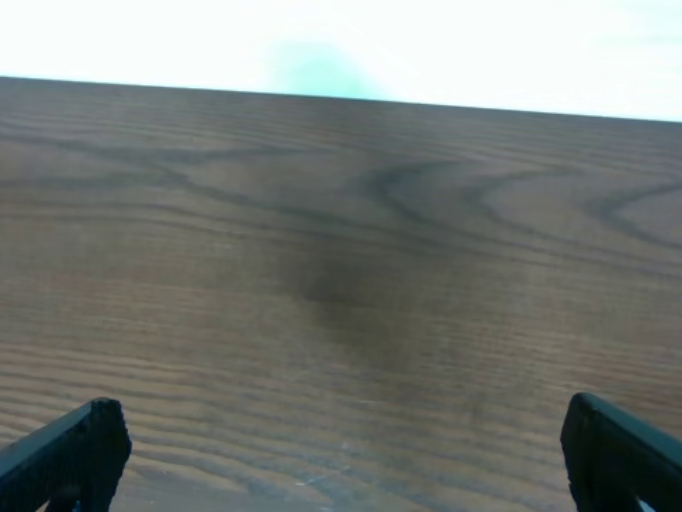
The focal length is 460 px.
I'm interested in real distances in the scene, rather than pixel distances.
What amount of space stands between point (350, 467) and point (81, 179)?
0.349 metres

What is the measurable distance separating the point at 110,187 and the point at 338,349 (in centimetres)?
26.0

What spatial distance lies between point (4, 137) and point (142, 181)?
0.161 m

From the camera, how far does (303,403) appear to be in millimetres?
340

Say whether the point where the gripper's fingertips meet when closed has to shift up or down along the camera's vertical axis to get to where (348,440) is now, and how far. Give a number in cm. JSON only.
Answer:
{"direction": "down", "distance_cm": 9.7}

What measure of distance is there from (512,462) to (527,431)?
25 mm

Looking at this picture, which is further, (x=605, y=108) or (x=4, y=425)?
(x=605, y=108)

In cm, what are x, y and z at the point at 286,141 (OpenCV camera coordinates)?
(-5.2, -10.9, 43.8)

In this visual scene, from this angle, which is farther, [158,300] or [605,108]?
[605,108]

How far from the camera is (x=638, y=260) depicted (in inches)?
15.01

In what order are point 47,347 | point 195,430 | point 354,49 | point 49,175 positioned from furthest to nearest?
point 49,175 > point 354,49 > point 47,347 > point 195,430

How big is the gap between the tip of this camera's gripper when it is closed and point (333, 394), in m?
0.256

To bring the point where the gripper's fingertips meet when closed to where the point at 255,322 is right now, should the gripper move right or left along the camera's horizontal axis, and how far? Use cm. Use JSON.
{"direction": "left", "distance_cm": 6.6}

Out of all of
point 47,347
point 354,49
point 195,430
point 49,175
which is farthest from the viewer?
point 49,175

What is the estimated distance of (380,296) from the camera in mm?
373

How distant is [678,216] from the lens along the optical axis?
397 millimetres

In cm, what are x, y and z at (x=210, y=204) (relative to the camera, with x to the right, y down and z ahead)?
(-11.7, -4.6, 41.3)

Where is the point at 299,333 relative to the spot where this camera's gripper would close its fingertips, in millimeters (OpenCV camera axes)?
(-30, 27, 266)

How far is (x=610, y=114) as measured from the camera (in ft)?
1.435

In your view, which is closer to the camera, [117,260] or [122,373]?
[122,373]

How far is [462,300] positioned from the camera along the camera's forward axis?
37.0cm

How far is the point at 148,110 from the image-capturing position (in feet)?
1.506

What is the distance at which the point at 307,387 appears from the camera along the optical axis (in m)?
0.344

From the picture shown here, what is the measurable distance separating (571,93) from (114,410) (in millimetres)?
451

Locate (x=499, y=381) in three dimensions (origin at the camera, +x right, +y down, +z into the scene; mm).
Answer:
(117, 93, 343)

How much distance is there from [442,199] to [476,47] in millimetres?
129

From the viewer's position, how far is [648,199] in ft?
1.326
